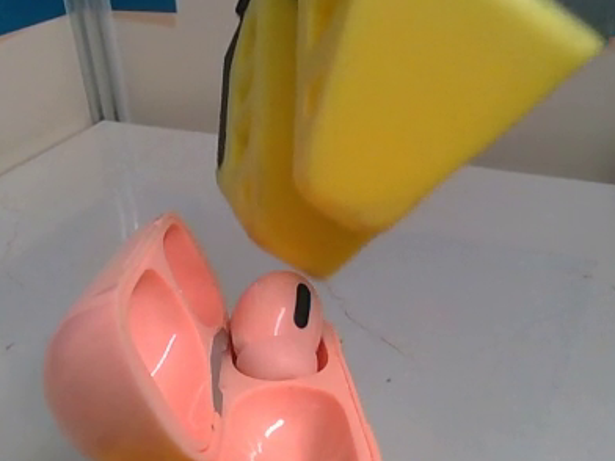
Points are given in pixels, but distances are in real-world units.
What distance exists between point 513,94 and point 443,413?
1.013ft

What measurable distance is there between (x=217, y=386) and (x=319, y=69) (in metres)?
0.046

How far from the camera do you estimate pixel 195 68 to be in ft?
2.615

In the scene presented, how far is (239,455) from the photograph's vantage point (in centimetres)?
7.5

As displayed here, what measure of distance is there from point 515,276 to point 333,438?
43.4 centimetres

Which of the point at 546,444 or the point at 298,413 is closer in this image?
the point at 298,413

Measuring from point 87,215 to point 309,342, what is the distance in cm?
53.2

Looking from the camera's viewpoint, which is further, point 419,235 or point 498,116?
point 419,235

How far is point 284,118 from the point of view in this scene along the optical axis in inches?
4.31

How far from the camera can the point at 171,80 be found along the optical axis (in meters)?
0.818

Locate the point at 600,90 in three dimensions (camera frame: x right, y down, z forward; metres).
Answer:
(0.295, -0.141, 0.644)

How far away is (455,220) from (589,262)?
0.385ft

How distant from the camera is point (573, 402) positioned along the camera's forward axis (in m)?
0.365

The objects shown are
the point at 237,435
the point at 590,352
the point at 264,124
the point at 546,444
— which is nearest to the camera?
the point at 237,435

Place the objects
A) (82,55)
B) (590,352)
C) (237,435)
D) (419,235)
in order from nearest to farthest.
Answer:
(237,435) < (590,352) < (419,235) < (82,55)

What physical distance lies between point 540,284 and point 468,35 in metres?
0.428

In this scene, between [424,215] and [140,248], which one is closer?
[140,248]

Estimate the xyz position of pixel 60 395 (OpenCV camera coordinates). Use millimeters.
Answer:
(-25, 17, 60)

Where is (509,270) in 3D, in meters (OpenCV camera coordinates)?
(0.158, 0.032, 0.489)

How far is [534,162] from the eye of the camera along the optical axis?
0.699m

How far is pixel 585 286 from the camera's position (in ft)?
1.535

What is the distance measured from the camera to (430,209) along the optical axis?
0.580 meters

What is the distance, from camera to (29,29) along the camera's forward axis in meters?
0.727
